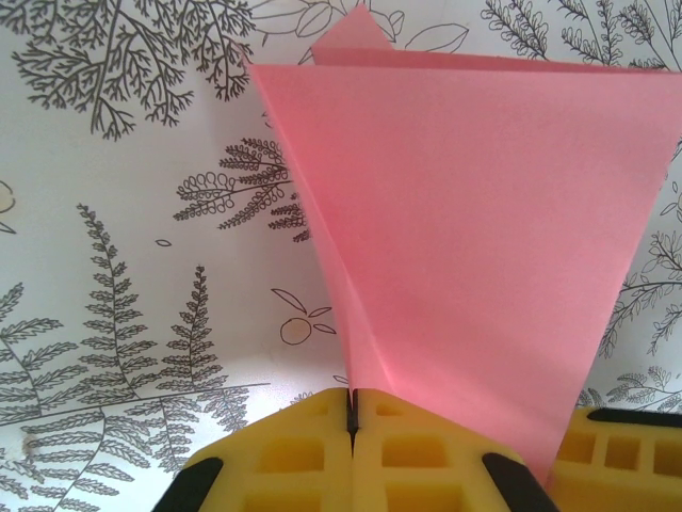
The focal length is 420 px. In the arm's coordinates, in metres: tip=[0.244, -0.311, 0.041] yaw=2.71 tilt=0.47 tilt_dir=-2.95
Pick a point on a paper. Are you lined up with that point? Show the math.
Paper: at (480, 197)
Spot straight below the gripper: (315, 362)
Offset right in the picture: about 0.032 m
Offset up in the picture: about 0.047 m
Picture right, in the arm's axes = (cos(yaw), sin(yaw)) = (cos(2.71), sin(2.71)) = (-0.908, 0.418)
Picture up, in the arm's axes = (-sin(yaw), cos(yaw)) = (-0.418, -0.908)
Move = offset right * picture right + offset up * picture up = 0.032 * (-0.908, 0.418) + 0.047 * (-0.418, -0.908) = (-0.049, -0.029) m
Target = tip + move = (0.244, -0.311) + (-0.049, -0.029) = (0.195, -0.340) m
Length of the move = sqrt((-0.049)^2 + (-0.029)^2) = 0.057 m
Lined up (within 0.02 m)? 0.057 >= 0.02, so no
